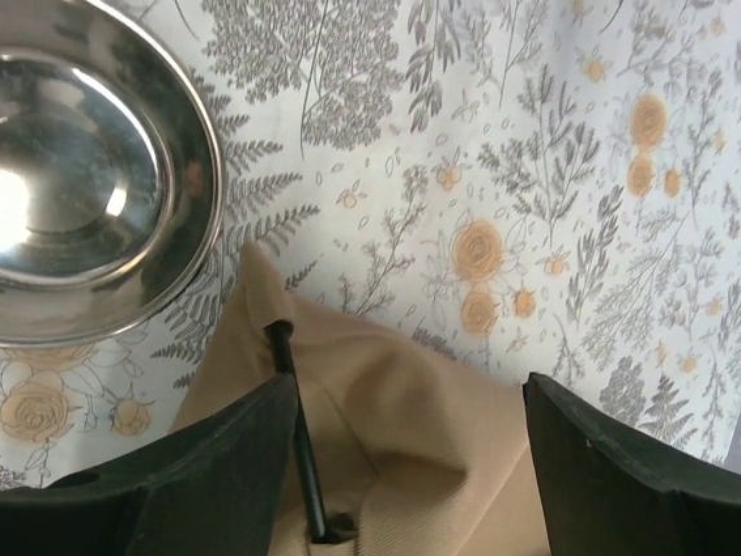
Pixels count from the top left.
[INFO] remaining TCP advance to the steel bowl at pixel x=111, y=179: 4.6 in
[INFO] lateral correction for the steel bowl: Left
